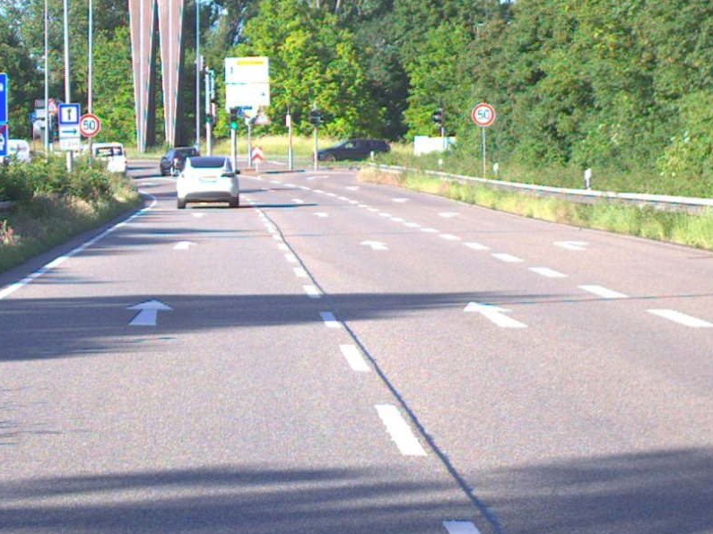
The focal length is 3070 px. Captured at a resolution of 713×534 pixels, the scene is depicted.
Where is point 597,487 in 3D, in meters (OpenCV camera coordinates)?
(1.12, 1.02, 14.35)

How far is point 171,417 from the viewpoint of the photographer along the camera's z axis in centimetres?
1795

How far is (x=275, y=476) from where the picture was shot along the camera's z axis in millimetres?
14703

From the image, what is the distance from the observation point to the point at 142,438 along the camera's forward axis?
657 inches

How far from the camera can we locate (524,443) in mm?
16439

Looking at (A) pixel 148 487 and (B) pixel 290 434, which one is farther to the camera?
(B) pixel 290 434

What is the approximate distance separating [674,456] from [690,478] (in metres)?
0.96

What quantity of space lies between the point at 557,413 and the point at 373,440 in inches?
79.1

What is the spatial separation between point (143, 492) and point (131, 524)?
125cm

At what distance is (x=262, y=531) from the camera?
1254 cm

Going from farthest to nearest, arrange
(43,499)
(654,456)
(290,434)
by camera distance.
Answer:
(290,434), (654,456), (43,499)

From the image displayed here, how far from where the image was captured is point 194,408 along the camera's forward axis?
60.7 feet

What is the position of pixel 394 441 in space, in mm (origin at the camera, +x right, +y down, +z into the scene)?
(205, 940, 16745)

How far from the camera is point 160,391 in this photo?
1969 centimetres

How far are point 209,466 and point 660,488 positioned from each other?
89.6 inches

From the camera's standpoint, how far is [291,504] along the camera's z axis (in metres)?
13.6

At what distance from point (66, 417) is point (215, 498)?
4.21 meters

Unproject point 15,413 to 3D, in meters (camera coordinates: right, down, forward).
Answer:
(-2.00, 0.86, 18.01)

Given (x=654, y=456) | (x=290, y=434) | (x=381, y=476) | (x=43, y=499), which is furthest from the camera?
(x=290, y=434)

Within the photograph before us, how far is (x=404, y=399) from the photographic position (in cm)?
1945

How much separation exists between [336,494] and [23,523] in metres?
1.81
